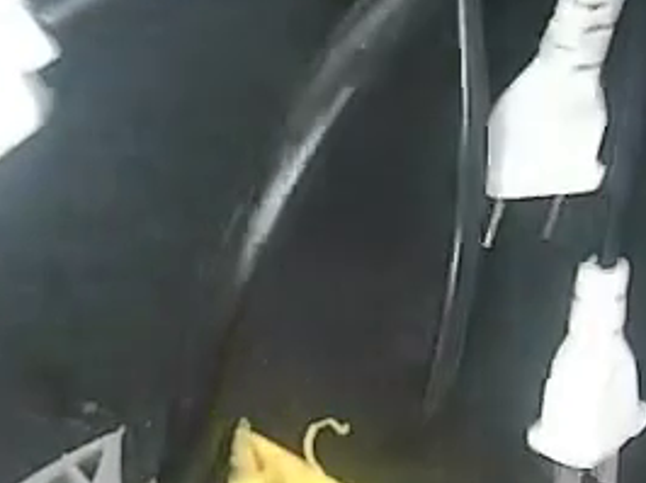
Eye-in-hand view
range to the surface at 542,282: 0.21 m
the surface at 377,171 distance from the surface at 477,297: 0.03 m
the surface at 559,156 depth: 0.19 m
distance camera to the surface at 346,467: 0.23 m
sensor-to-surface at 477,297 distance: 0.21 m
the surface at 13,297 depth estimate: 0.22 m
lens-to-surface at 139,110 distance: 0.20 m
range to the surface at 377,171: 0.21 m
